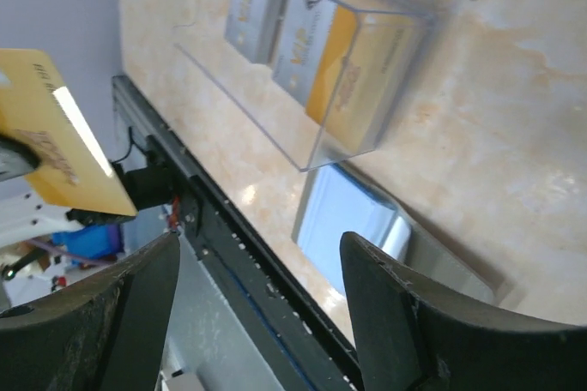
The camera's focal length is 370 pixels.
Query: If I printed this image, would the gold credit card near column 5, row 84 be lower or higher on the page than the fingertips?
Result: higher
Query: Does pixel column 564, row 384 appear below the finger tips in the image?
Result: yes
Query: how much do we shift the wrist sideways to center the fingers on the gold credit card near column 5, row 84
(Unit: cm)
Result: 9.1 cm left
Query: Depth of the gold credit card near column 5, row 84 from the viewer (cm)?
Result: 13.3 cm
